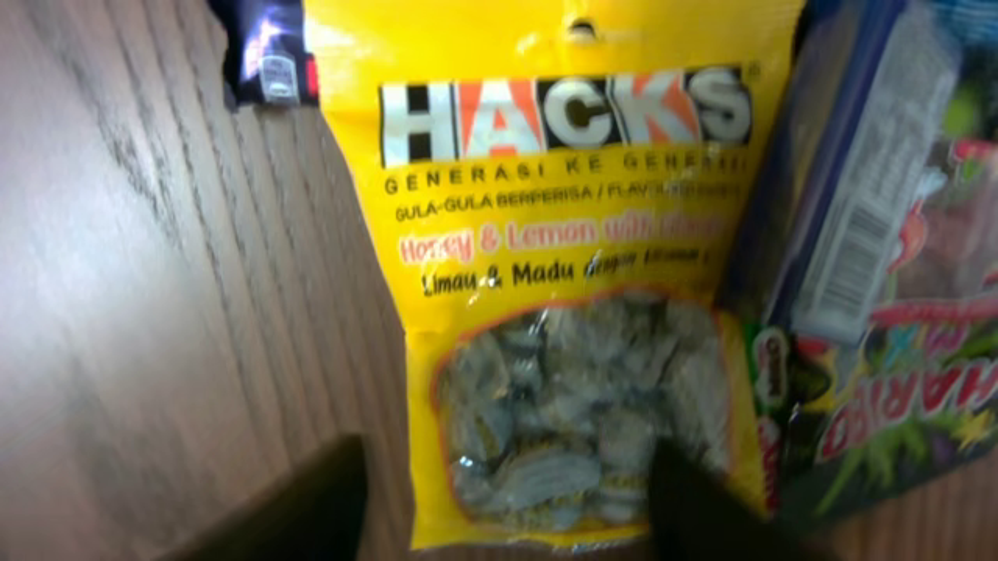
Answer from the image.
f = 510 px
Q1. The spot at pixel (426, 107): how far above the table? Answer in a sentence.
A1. Its height is 23 mm.

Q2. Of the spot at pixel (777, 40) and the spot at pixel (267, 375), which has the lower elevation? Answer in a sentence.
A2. The spot at pixel (267, 375) is lower.

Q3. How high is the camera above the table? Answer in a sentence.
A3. The camera is at 145 mm.

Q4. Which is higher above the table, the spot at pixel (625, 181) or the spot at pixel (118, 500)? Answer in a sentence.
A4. The spot at pixel (625, 181) is higher.

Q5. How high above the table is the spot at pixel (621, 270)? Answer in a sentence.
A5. It's 39 mm up.

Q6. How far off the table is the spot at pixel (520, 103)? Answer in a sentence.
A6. Its height is 26 mm.

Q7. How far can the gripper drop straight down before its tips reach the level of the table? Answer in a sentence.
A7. The drop is 62 mm.

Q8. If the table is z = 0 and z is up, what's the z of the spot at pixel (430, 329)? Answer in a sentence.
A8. Its height is 35 mm.

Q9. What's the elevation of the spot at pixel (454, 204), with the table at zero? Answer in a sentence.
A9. Its height is 35 mm.

